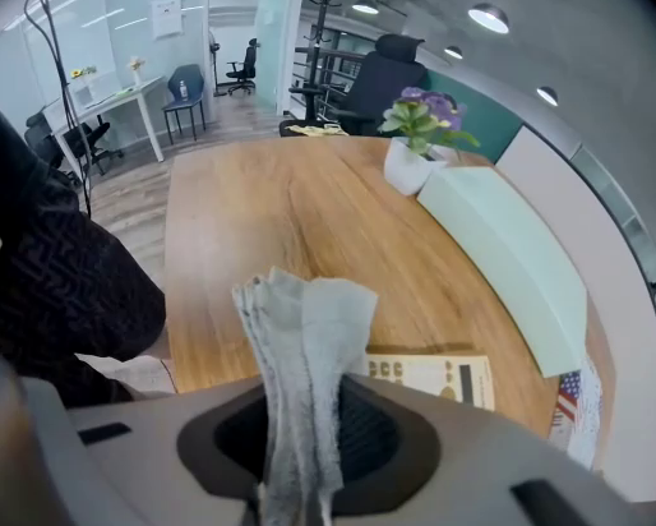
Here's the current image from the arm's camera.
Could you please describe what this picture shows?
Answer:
A gripper holds a light grey cloth over a wooden table in an office, with a potted plant and a pale green box on the table, a person in dark clothing at the left, and chairs and a white desk in the background.
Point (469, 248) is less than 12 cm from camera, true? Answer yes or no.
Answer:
no
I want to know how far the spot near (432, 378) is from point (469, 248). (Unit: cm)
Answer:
17.8 cm
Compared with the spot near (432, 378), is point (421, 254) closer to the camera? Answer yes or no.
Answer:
no
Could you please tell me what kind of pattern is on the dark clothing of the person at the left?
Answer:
It has a geometric, maze-like pattern of angular lines.
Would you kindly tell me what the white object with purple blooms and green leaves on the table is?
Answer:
It is a potted flowering plant, which may be artificial.
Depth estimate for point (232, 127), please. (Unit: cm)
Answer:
174.3 cm
